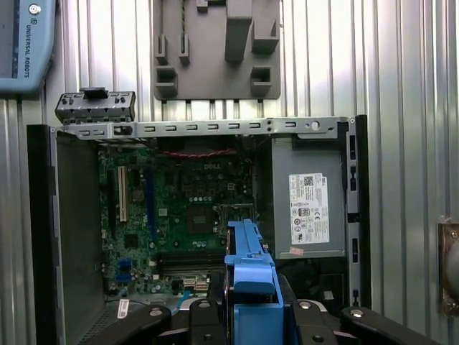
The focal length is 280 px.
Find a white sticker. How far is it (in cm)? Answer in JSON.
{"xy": [308, 187], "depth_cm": 31.4}
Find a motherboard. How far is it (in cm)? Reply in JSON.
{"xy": [168, 205], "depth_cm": 44.9}
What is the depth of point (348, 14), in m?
0.474
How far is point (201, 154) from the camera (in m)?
0.300
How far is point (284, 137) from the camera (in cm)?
31.2
